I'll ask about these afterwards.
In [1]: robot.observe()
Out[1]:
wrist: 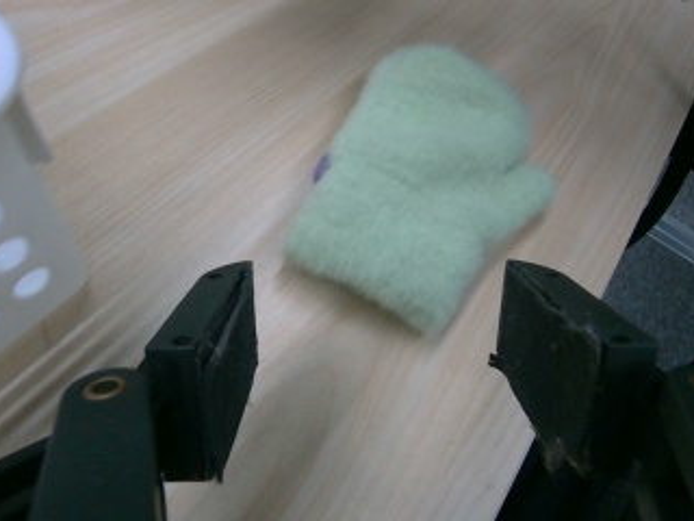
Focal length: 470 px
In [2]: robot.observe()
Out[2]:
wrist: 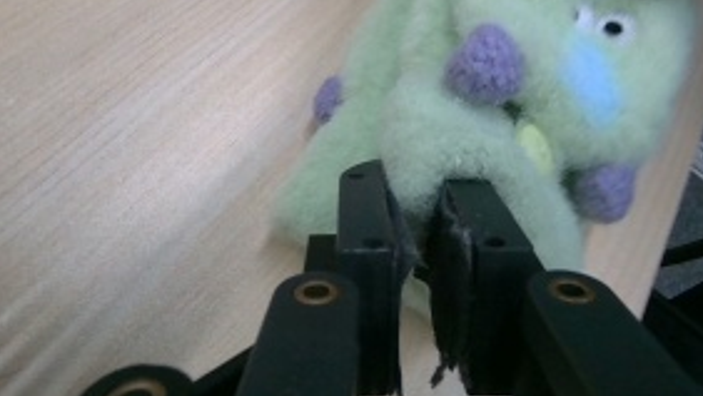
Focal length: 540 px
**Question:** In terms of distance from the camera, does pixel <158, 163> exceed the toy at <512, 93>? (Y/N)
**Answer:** Y

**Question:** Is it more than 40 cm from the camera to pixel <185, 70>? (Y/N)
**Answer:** N

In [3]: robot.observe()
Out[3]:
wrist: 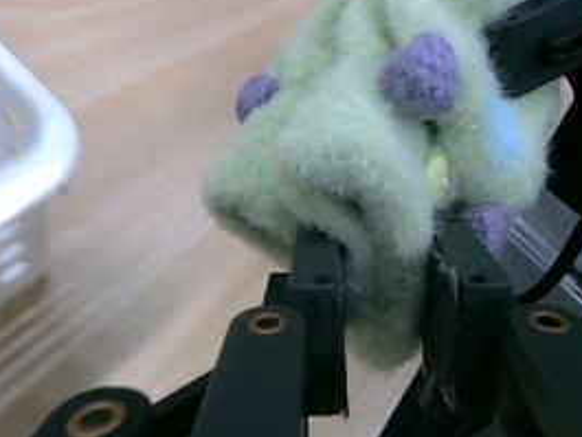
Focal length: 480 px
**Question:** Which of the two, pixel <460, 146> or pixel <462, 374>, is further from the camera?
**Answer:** pixel <460, 146>

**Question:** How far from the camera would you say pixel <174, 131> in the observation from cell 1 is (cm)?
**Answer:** 17.7 cm

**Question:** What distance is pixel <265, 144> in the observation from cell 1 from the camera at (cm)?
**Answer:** 18.2 cm

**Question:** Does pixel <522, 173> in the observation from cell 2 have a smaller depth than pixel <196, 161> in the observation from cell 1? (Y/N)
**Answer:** Y

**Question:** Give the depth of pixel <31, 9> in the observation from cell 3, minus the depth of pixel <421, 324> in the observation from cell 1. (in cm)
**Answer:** 8.1 cm

